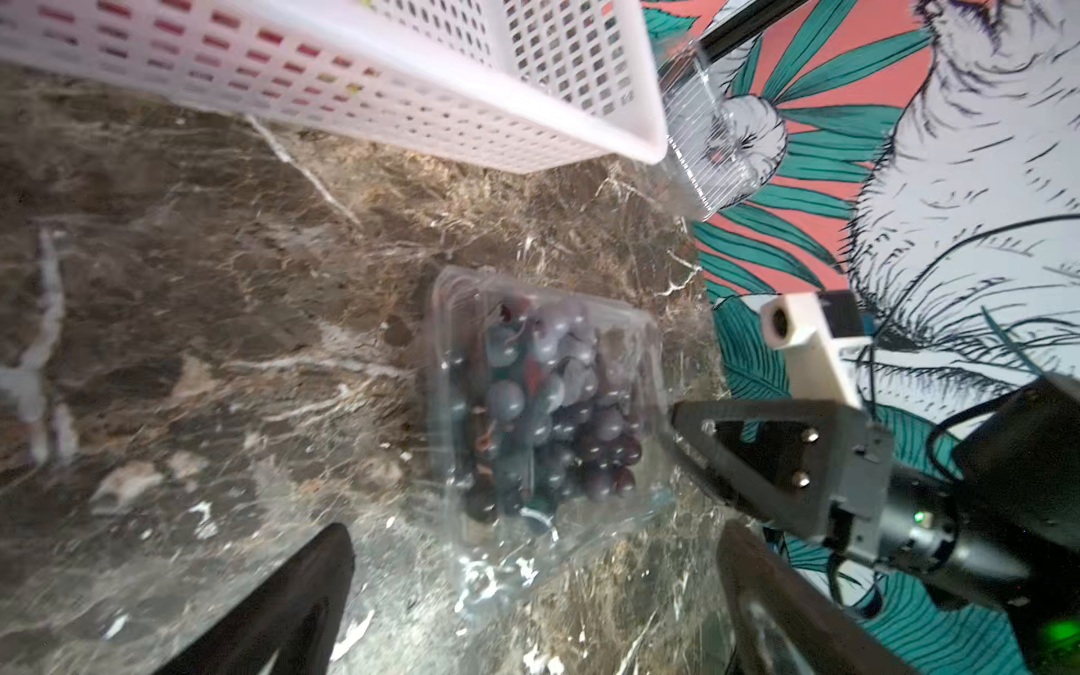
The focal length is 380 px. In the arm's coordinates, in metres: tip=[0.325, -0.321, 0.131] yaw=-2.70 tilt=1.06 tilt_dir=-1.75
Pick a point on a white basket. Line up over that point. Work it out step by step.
White basket: pixel (512, 85)
Where the gripper would land: (345, 507)
Gap right in the picture ~ -0.003 m
Gap up in the picture ~ 0.144 m
Picture right, in the arm's axes = (cos(yaw), sin(yaw)) = (cos(-2.70), sin(-2.70)) = (-0.904, -0.427)
Picture up, in the arm's axes = (-sin(yaw), cos(yaw)) = (0.427, -0.904)
Move = gap right * picture right + gap up * picture up = -0.003 * (-0.904, -0.427) + 0.144 * (0.427, -0.904) = (0.064, -0.129) m
Goal = tip + move = (0.325, -0.321) + (0.064, -0.129) = (0.389, -0.450) m
Length of the move = sqrt(0.064**2 + (-0.129)**2) = 0.144 m
Lined up already (within 0.02 m)? 0.144 >= 0.02, so no
